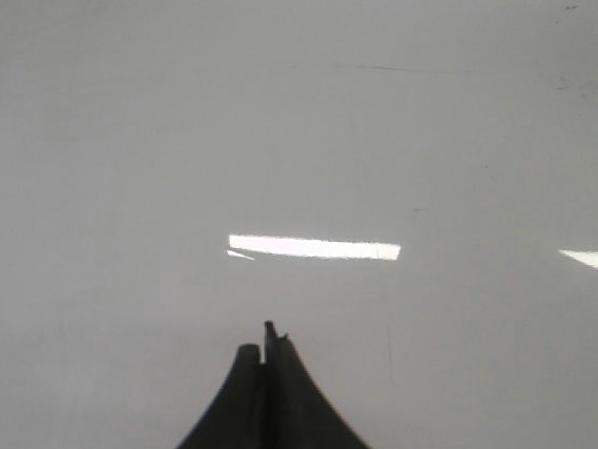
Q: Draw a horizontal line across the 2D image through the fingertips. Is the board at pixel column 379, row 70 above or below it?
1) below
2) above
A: 2
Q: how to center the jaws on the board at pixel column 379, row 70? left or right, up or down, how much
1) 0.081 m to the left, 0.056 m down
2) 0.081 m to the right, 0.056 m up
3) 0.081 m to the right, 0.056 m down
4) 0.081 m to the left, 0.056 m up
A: 2
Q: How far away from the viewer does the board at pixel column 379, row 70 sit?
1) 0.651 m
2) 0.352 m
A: 2
